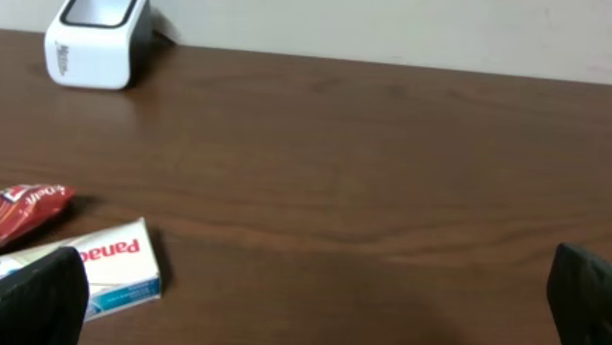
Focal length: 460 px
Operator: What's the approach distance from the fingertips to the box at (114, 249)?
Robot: approximately 140 mm
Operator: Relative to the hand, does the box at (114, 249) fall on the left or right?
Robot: left
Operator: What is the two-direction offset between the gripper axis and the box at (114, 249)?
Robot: left by 118 mm / down by 109 mm
